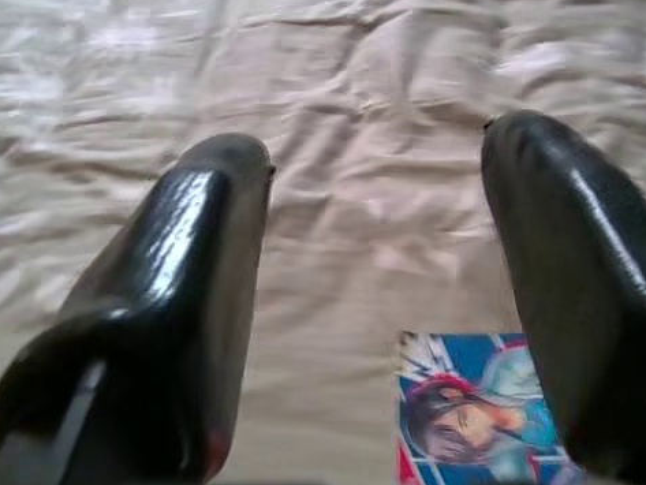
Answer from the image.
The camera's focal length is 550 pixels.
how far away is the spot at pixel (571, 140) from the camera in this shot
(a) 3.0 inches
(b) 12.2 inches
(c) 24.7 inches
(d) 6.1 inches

a

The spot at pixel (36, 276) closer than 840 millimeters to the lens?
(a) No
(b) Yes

b

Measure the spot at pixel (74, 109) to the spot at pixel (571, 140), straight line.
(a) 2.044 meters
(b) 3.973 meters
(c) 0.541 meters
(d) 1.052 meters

c

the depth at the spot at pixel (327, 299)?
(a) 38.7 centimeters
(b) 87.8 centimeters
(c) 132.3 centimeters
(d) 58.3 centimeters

a

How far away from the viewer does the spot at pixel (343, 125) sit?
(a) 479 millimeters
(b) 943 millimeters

a

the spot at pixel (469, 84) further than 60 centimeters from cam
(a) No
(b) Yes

a

